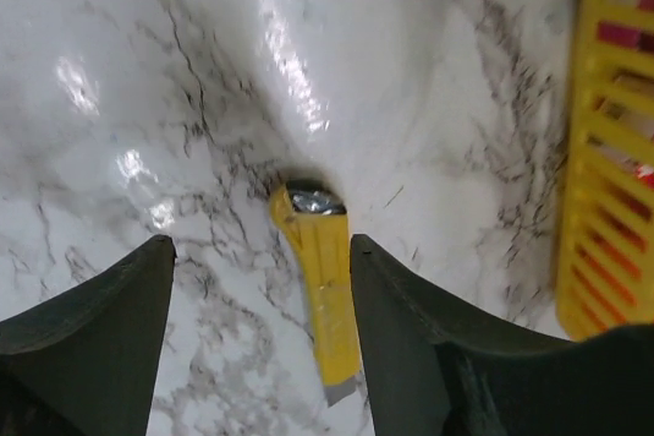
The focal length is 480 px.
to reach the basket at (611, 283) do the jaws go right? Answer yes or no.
Yes.
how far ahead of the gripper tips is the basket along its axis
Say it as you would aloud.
Two centimetres.
